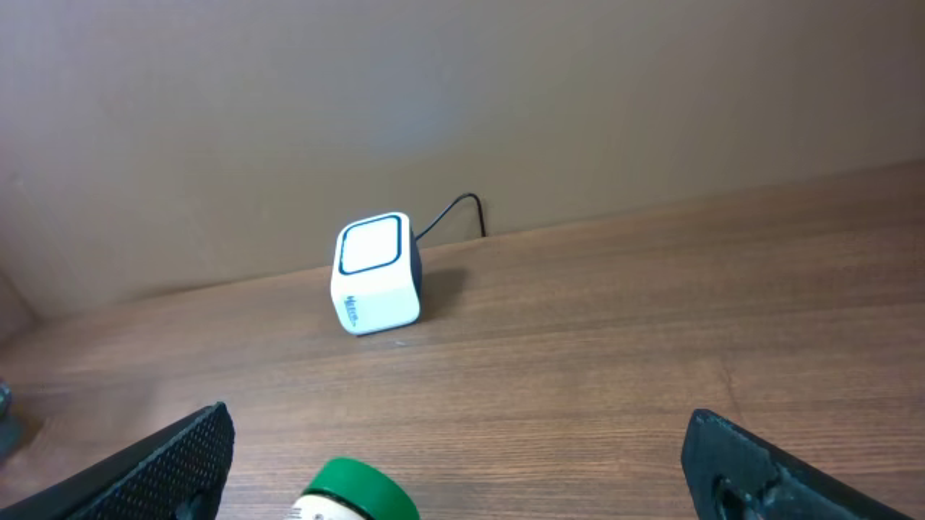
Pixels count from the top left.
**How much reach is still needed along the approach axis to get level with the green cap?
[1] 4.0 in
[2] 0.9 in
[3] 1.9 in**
1

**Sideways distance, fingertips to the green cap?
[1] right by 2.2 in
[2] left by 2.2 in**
2

